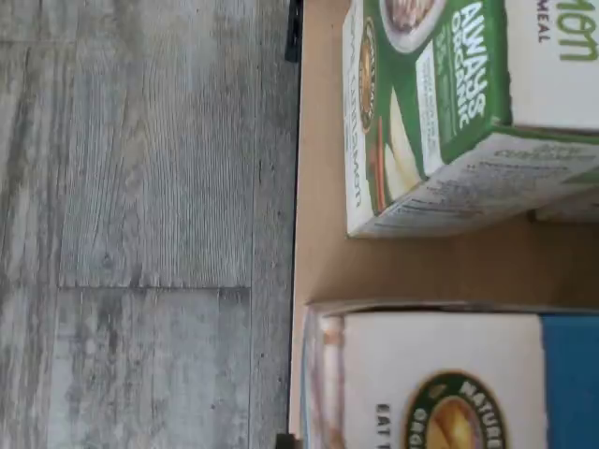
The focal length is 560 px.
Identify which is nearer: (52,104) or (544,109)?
(544,109)

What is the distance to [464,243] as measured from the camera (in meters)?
0.329

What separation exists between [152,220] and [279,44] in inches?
6.38

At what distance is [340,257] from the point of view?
1.064 ft

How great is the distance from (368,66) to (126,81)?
233mm

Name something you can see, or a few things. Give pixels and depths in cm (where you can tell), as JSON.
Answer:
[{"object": "blue box", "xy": [448, 378]}, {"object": "green box", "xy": [440, 104], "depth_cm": 16.0}]

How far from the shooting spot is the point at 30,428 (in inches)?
14.80

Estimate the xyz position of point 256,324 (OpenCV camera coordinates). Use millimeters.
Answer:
(-35, 63, 395)

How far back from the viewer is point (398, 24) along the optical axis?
201mm

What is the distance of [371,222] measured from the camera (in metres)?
0.265

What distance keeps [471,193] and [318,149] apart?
0.157 m

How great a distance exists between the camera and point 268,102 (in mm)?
419

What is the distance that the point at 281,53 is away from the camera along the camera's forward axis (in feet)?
1.395

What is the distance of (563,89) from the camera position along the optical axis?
0.426 feet

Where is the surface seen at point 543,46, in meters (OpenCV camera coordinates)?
(0.054, -0.043, 0.131)

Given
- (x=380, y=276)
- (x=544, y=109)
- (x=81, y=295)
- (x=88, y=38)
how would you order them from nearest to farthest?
(x=544, y=109), (x=380, y=276), (x=81, y=295), (x=88, y=38)

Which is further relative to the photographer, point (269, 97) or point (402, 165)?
point (269, 97)

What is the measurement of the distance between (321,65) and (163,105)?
0.136 m
